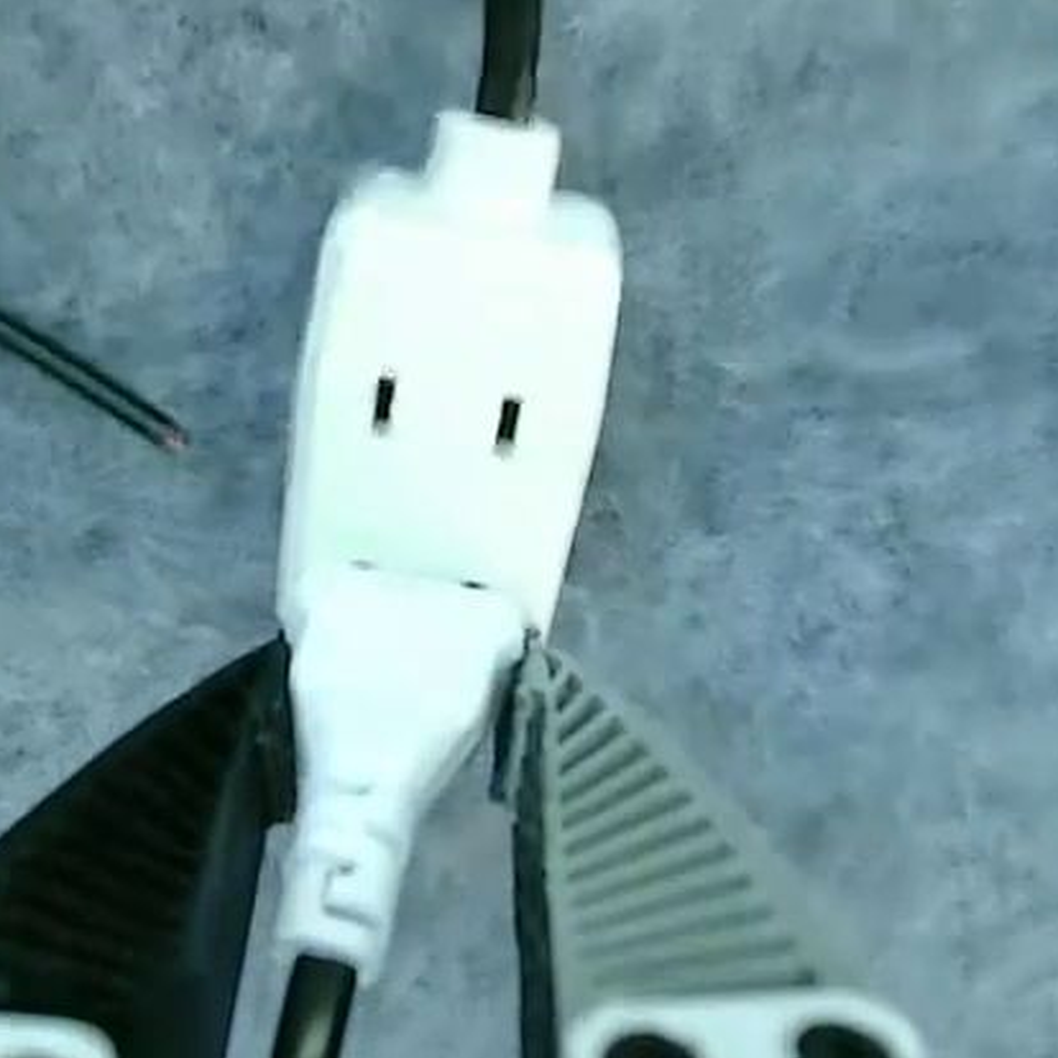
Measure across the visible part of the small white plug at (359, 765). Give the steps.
Real size ≈ 4.0 cm
Edge pixels: (284, 949), (434, 583)
Apparent size = √((434 − 284)² + (949 − 583)²) = 396 px
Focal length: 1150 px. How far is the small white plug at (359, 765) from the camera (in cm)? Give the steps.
Distance from the camera = focal length × real size / apparent size = 1150 × 4.0 / 396 = 11.6 cm
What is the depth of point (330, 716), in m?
0.121
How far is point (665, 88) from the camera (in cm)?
11.8
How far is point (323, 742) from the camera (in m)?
0.120
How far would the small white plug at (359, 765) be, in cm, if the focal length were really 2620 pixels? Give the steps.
Distance from the camera = focal length × real size / apparent size = 2620 × 4.0 / 396 = 26.5 cm
